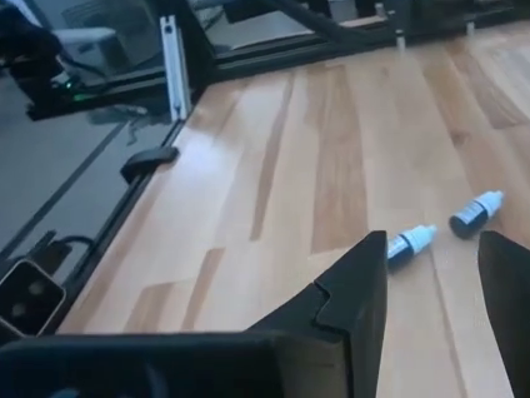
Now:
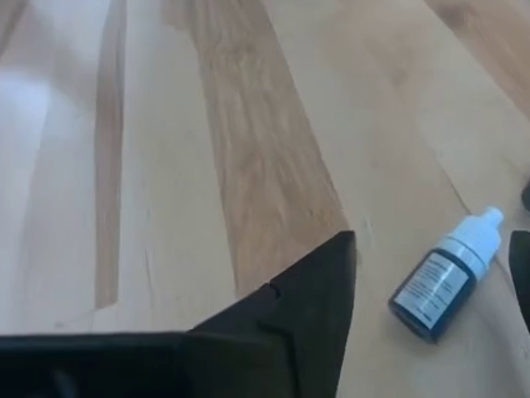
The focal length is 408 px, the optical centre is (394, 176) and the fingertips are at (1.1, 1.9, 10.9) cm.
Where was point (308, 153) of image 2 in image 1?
[360, 195]
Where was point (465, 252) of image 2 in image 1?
[411, 238]
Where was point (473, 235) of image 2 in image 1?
[418, 233]
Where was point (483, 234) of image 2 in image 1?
[422, 233]
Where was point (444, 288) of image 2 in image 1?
[396, 248]
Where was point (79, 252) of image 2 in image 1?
[246, 218]
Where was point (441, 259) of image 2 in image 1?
[400, 237]
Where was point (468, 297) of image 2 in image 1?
[407, 257]
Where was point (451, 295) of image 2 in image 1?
[397, 251]
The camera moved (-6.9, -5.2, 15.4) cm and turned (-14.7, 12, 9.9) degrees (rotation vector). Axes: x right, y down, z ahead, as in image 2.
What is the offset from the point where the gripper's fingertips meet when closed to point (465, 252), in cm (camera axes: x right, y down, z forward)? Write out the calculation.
In image 1: (411, 238)
Lens distortion: small
With the camera's turn undone = (411, 238) rotated by (14.7, -12, -9.9) degrees = (326, 137)
Disparity in x = 326 - 465 = -139 px
Pixels from centre = 326 - 394 = -68 px
Depth = (focal length * move right - pixels from centre * move ahead) / disparity = (408 * (-6.9) - (-68) * 15.4) / (-139) = (-2815.2 - (-1047.2)) / (-139) = -1768 / (-139) = 12.7 cm
Right of the camera = (x - centre x) * depth / focal length = (465 - 394) * 12.7 / 408 = 2.2 cm
Down from the camera = (y - centre y) * depth / focal length = (252 - 176) * 12.7 / 408 = 2.4 cm
From the fingertips = (right, down, depth) - fingertips = (2.2, 2.4, 12.7) - (1.1, 1.9, 10.9) = (1.1, 0.5, 1.8) cm
Between the fingers? maybe
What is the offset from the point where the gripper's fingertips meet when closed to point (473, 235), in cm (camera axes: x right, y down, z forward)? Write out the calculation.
In image 1: (418, 233)
Lens distortion: small
With the camera's turn undone = (418, 233) rotated by (14.7, -12, -9.9) degrees = (332, 130)
Disparity in x = 332 - 473 = -141 px
Pixels from centre = 332 - 394 = -62 px
Depth = (focal length * move right - pixels from centre * move ahead) / disparity = (408 * (-6.9) - (-62) * 15.4) / (-141) = (-2815.2 - (-954.8)) / (-141) = -1860.4 / (-141) = 13.2 cm
Right of the camera = (x - centre x) * depth / focal length = (473 - 394) * 13.2 / 408 = 2.6 cm
Down from the camera = (y - centre y) * depth / focal length = (235 - 176) * 13.2 / 408 = 1.9 cm
From the fingertips = (right, down, depth) - fingertips = (2.6, 1.9, 13.2) - (1.1, 1.9, 10.9) = (1.5, 0.0, 2.3) cm
Between the fingers? no
